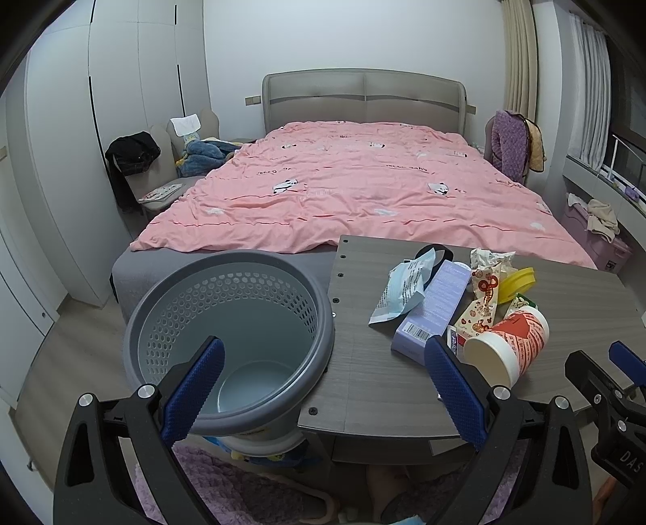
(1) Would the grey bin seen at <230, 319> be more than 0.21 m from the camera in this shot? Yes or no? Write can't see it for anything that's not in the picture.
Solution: yes
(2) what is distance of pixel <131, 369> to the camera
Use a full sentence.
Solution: Pixel <131, 369> lies at roughly 0.195 m from the camera.
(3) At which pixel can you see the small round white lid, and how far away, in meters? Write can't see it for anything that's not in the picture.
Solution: can't see it
